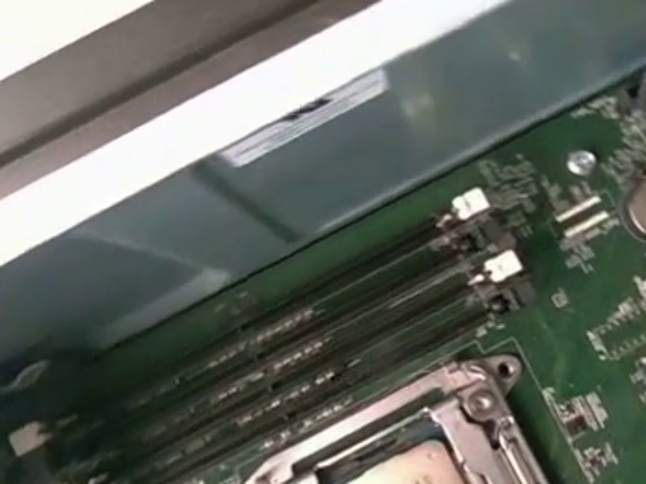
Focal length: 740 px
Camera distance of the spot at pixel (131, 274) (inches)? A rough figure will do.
7 in.
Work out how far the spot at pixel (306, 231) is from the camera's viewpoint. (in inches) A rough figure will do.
9 in.
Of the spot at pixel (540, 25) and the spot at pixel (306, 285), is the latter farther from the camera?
Yes.
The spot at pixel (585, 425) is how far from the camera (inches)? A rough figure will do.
9 in.
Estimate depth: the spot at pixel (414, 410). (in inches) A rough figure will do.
9 in.
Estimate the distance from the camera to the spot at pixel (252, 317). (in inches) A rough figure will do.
9 in.
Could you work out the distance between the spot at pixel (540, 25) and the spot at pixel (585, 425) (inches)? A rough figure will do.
5 in.
